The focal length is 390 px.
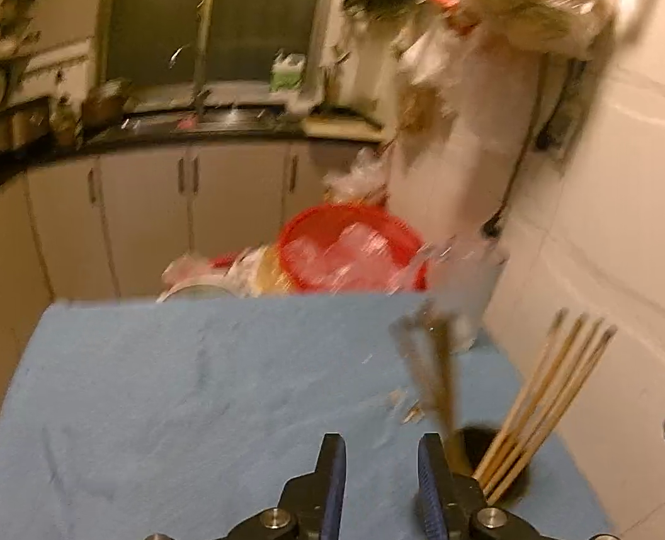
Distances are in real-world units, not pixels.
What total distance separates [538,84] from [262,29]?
1.587 meters

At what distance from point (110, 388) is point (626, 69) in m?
0.805

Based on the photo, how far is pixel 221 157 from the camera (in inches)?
53.17

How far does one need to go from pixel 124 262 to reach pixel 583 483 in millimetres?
1671

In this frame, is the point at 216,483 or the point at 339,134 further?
the point at 339,134

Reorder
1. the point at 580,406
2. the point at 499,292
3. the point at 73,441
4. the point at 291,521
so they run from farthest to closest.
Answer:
the point at 499,292
the point at 580,406
the point at 73,441
the point at 291,521

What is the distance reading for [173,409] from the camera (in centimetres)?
38.1

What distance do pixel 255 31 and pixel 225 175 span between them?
0.900 metres

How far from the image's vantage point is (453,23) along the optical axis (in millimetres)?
678

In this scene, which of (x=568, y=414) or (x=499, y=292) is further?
(x=499, y=292)

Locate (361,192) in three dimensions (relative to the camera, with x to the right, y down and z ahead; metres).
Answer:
(0.091, -0.262, 1.277)

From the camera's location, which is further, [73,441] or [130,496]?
[73,441]

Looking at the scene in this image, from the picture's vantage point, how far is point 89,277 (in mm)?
1467

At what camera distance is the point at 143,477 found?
0.304m

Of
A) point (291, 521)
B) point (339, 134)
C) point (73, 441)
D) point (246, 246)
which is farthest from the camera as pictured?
point (246, 246)

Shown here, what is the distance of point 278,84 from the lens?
175.2 cm

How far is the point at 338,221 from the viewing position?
3.204 ft

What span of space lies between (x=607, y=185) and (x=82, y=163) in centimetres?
157.4

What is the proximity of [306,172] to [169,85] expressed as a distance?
0.988 meters

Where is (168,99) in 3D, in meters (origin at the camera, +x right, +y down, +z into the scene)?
(-0.842, -0.900, 1.723)

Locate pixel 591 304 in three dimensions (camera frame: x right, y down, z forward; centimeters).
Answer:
(38.2, 3.5, 48.1)

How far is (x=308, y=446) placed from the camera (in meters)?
0.362

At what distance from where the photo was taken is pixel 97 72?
152.0cm
